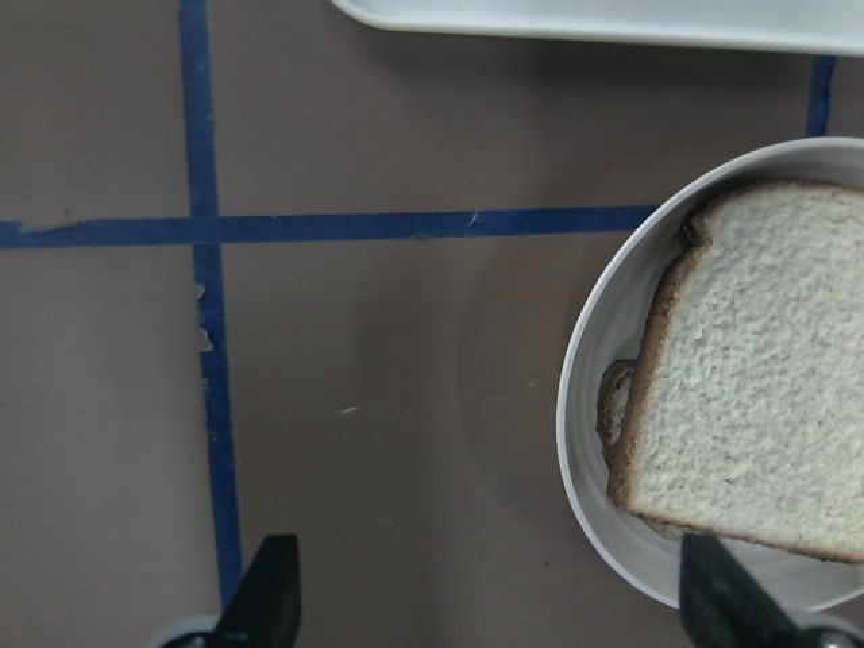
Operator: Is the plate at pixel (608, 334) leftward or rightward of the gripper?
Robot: right
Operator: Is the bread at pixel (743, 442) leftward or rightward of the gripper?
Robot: right
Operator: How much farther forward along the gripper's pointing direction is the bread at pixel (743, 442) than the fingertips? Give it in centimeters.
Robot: 7.5
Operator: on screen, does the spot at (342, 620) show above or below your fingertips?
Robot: below
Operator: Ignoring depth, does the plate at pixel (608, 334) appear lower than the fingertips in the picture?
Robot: no
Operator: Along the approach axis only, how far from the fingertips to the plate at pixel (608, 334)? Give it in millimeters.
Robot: 88
